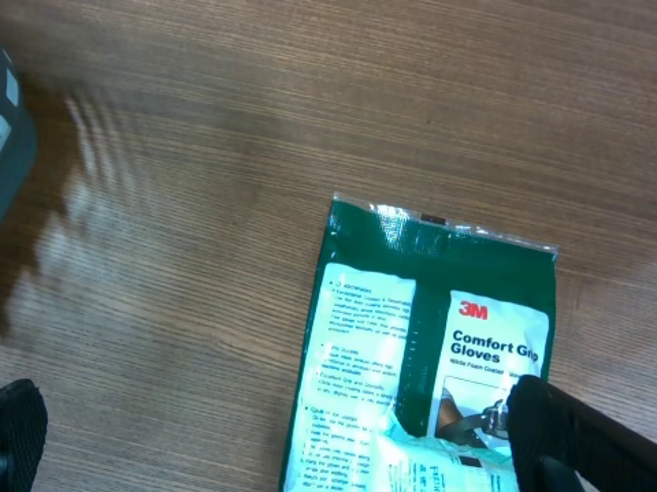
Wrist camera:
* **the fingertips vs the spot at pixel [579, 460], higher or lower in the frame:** Higher.
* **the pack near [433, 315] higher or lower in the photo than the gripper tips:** Higher.
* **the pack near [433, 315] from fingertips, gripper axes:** Right by 8.5 cm / down by 6.8 cm / forward by 13.2 cm.
